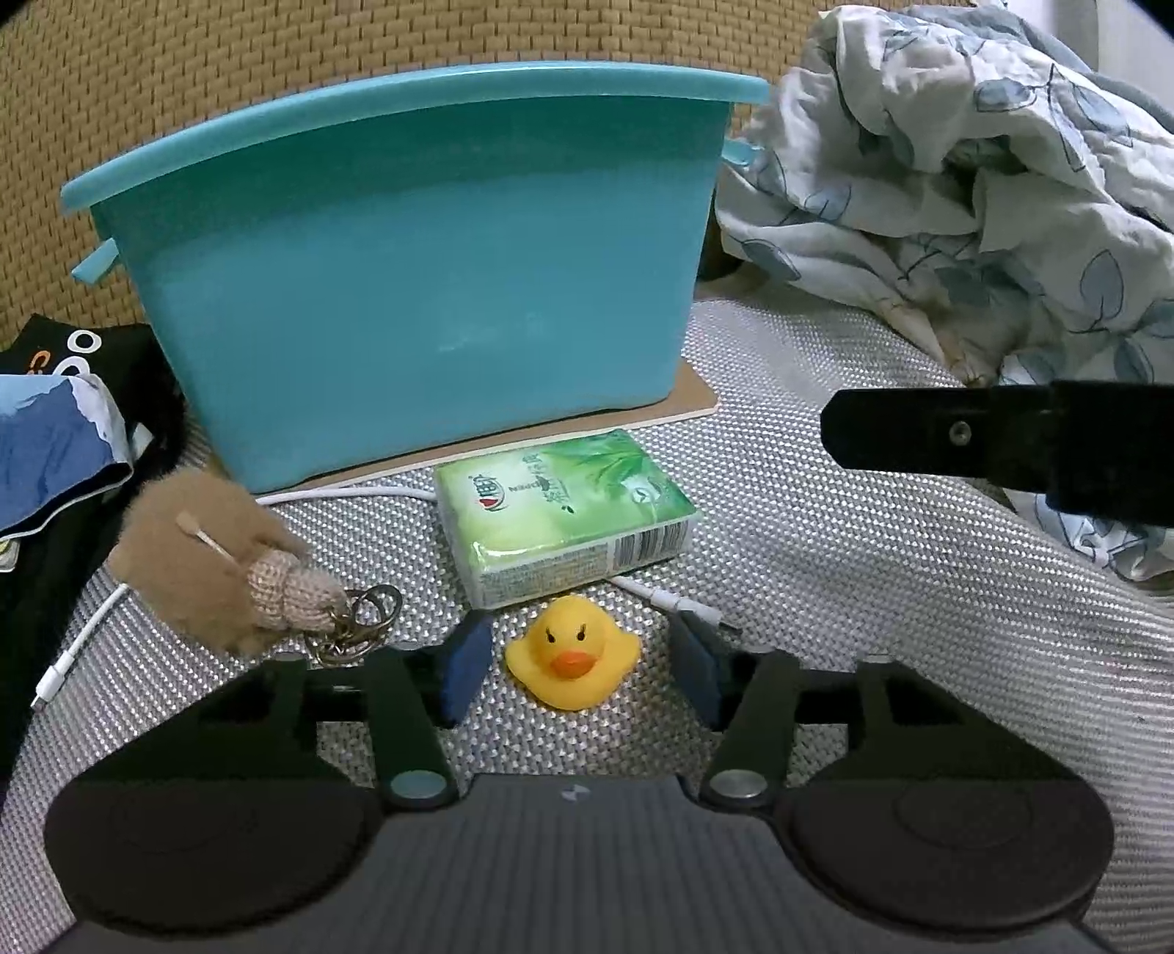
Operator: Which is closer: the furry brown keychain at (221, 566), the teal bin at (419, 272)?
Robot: the furry brown keychain
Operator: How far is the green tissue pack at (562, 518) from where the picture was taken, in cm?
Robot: 16.5 cm
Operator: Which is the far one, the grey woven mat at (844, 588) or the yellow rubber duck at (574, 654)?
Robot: the grey woven mat
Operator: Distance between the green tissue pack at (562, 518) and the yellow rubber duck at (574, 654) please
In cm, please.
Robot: 4.3 cm
